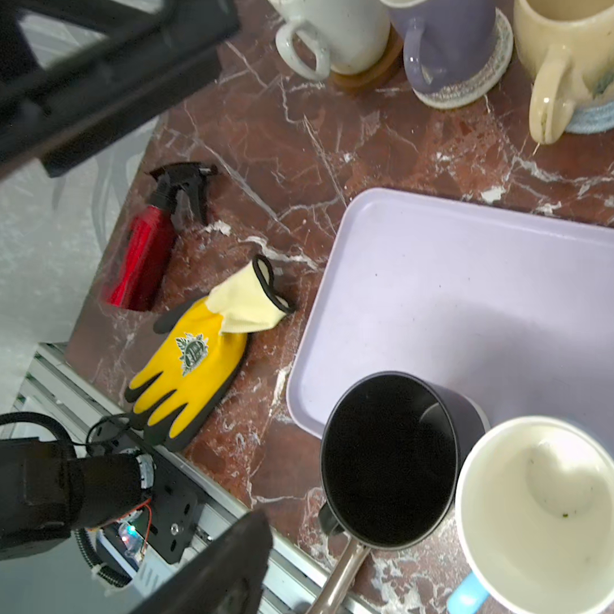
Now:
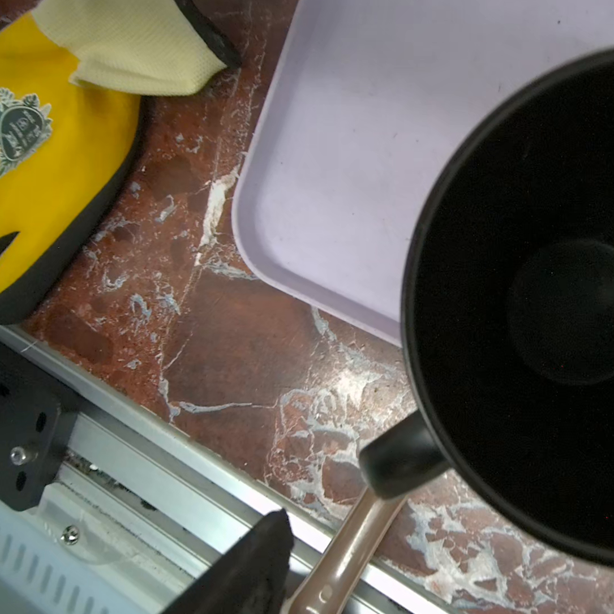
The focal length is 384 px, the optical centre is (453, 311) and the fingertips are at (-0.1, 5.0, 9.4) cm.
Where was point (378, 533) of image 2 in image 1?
[351, 575]
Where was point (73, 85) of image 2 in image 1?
[220, 334]
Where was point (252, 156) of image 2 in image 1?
[298, 357]
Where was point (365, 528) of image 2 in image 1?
[345, 572]
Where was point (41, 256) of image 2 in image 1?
[196, 415]
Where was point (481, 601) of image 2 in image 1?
out of view
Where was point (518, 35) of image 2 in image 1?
[421, 293]
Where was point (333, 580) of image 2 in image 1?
[327, 605]
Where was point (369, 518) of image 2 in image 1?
[348, 567]
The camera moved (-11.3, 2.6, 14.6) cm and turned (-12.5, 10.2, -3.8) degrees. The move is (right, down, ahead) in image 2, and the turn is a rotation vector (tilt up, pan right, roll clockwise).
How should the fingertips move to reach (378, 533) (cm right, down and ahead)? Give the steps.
Same point in image 1: (351, 575)
Lens distortion: small
With the camera's turn undone = (351, 575) rotated by (12.5, -10.2, 3.8) degrees = (276, 470)
Disparity in x = 276 - 378 = -102 px
Pixels from centre = 276 - 453 = -177 px
Depth = (focal length * move right - pixels from centre * move ahead) / disparity = (384 * (-11.3) - (-177) * 14.6) / (-102) = (-4339.2 - (-2584.2)) / (-102) = -1755 / (-102) = 17.2 cm
Right of the camera: about -3.4 cm
Down from the camera: about 9.3 cm
Offset = (right, down, depth) - fingertips = (-3.4, 9.3, 17.2) - (-0.1, 5.0, 9.4) = (-3.3, 4.3, 7.8) cm
Between the fingers? no
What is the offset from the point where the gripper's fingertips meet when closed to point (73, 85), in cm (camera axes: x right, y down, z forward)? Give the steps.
Same point in image 1: (220, 334)
Lens distortion: small, but non-square pixels can throw off triangulation
Depth by eye: about 18.2 cm
Right of the camera: about -18.0 cm
Down from the camera: about -10.1 cm
Offset = (right, down, depth) - fingertips = (-18.0, -10.1, 18.2) - (-0.1, 5.0, 9.4) = (-17.9, -15.1, 8.8) cm
Between the fingers? no
